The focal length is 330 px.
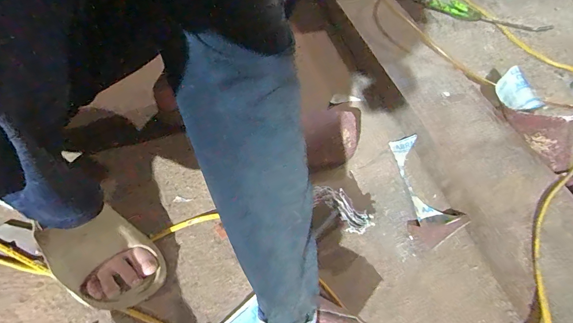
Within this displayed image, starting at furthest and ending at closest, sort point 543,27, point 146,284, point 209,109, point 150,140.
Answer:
1. point 543,27
2. point 150,140
3. point 146,284
4. point 209,109

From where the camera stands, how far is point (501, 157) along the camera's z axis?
481 mm

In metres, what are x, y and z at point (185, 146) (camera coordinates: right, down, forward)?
(-0.172, -0.026, 0.560)

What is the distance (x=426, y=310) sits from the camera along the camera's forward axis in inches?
15.82

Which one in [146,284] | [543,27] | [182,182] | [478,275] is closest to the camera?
[146,284]

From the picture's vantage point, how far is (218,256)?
0.432 meters

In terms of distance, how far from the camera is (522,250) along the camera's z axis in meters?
0.393

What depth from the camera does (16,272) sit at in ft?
1.334

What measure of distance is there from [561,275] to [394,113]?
335 mm

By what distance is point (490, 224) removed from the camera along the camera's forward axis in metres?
0.425

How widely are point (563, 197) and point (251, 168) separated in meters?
0.442

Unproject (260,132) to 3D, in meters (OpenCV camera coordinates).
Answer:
(-0.019, -0.022, 0.249)

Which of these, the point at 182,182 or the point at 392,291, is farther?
the point at 182,182

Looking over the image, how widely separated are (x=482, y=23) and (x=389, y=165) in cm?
53.4

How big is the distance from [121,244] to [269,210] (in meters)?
0.231

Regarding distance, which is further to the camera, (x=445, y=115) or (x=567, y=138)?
(x=445, y=115)

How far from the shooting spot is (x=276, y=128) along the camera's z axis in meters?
0.246

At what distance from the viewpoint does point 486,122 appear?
0.530 m

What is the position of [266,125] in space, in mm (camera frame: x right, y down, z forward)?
(-15, -27, 246)

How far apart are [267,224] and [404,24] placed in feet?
1.993

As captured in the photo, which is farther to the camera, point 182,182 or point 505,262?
point 182,182

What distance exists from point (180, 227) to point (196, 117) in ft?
0.764

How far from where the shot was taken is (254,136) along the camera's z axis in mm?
251
